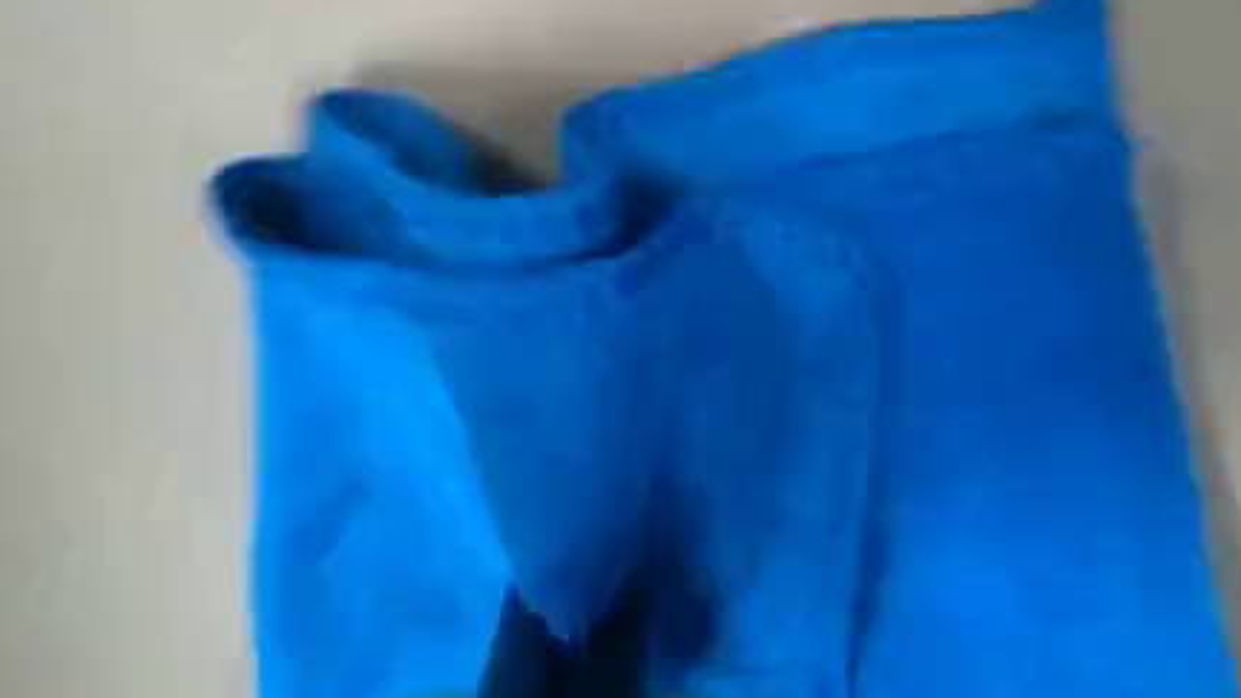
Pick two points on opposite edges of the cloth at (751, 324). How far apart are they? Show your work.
True size ≈ 13.0 cm
Opposite edges: (260, 394), (1151, 269)
Size in pixels = √((1151 - 260)² + (394 - 269)²) = 900 px
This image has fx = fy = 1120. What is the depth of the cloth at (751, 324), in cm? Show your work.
Depth = focal length · true size / size in pixels = 1120 · 13.0 / 900 = 16.2 cm
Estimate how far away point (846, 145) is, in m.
0.15
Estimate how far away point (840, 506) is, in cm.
15.9
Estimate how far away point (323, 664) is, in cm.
17.1
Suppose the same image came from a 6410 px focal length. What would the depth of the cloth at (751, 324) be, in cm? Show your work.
Depth = focal length · true size / size in pixels = 6410 · 13.0 / 900 = 92.6 cm
